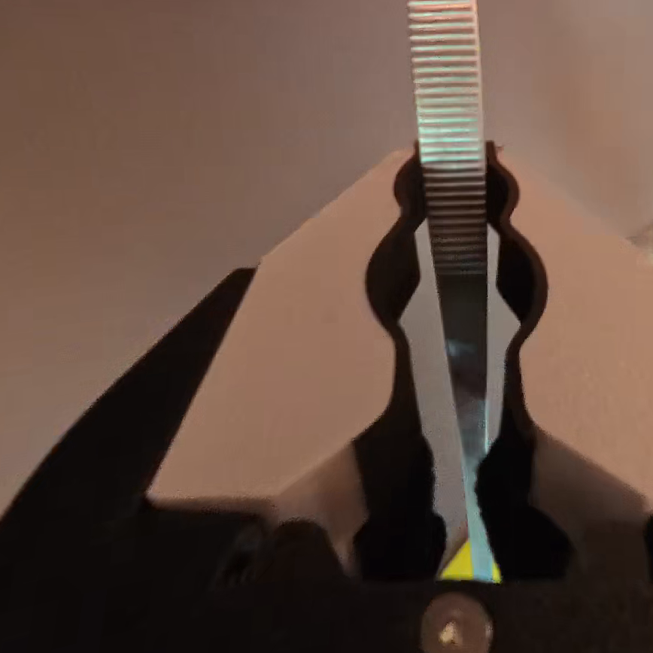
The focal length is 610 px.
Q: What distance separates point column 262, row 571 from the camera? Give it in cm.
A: About 6.9 centimetres
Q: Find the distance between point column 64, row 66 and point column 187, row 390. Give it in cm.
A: About 17.9 centimetres
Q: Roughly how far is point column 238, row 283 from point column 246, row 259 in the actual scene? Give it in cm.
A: About 12.4 centimetres
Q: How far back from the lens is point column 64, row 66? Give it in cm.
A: About 21.8 centimetres
